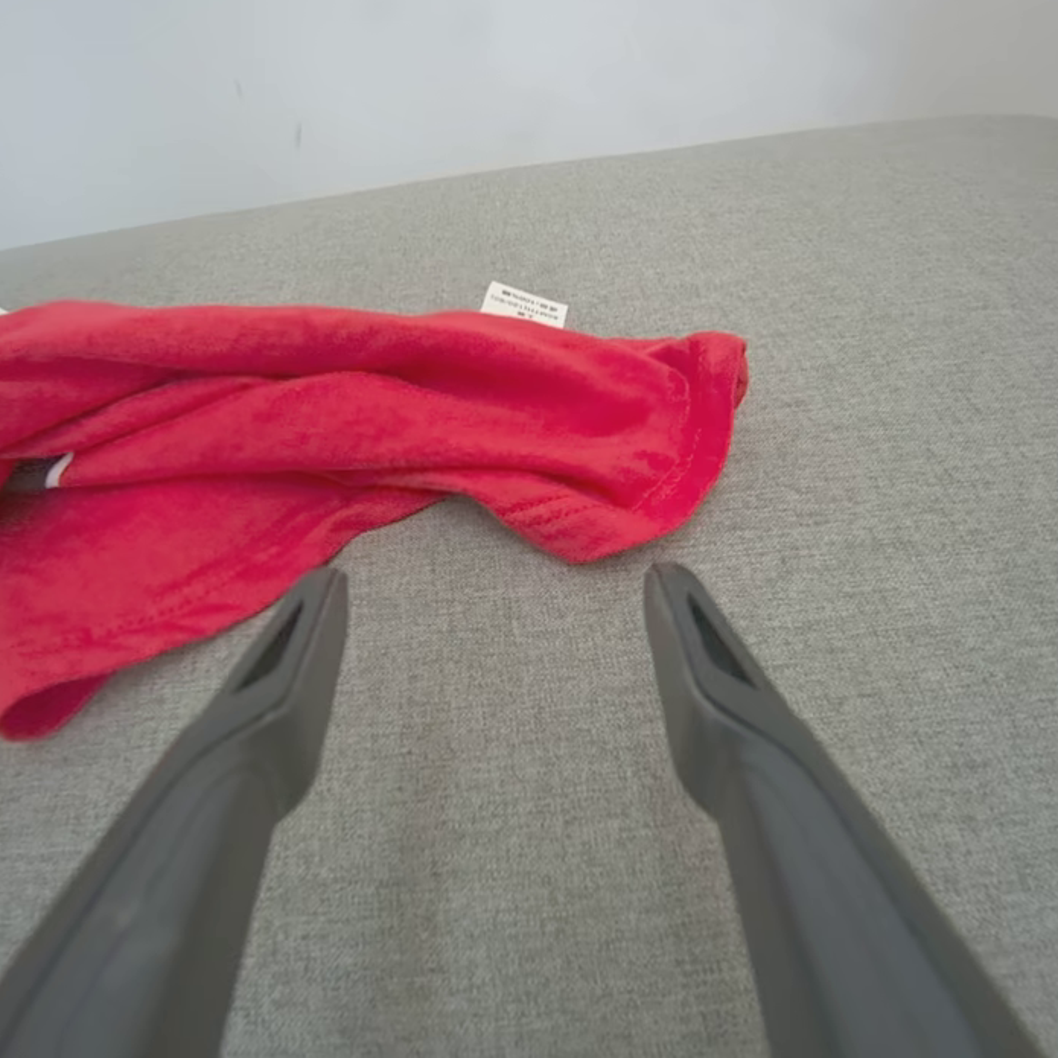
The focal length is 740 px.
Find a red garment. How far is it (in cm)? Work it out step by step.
Position in the image: (259, 428)
Edges: (129, 308), (151, 655)
Size in pixels = sqrt((151 - 129)^2 + (655 - 308)^2) = 348 px
Physical size: about 8.5 cm
Depth = focal length * physical size / size in pixels = 740 * 8.5 / 348 = 18.1 cm
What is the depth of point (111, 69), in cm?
51.7
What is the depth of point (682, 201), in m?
0.326
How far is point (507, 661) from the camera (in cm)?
16.9
